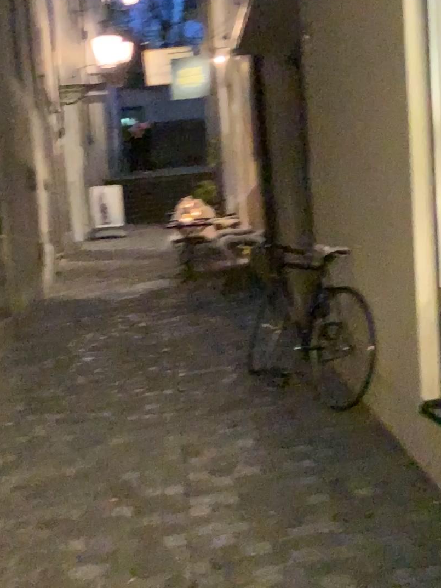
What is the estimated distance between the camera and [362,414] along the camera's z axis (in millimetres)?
4458

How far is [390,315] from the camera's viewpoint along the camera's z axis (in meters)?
3.96

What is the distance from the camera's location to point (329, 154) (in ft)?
16.1

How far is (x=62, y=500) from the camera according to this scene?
11.9 ft

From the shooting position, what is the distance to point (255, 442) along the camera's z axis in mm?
4237

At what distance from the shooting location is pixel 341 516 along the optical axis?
3.27 m

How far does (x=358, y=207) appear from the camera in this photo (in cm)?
443
